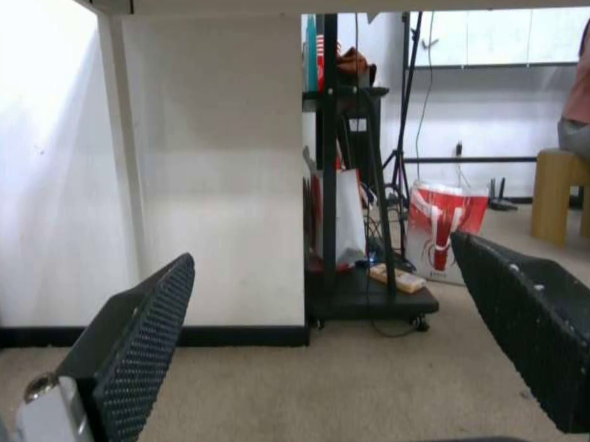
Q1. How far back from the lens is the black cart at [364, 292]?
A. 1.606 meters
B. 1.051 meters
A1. B

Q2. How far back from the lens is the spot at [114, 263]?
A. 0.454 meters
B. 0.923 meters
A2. B

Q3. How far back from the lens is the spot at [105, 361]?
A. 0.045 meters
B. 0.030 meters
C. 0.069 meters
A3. C

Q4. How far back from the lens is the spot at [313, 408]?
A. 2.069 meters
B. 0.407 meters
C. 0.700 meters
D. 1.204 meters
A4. C

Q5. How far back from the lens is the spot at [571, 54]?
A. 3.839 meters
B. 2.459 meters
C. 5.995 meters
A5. B

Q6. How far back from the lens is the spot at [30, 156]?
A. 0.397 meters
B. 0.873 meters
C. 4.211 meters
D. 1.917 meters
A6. B

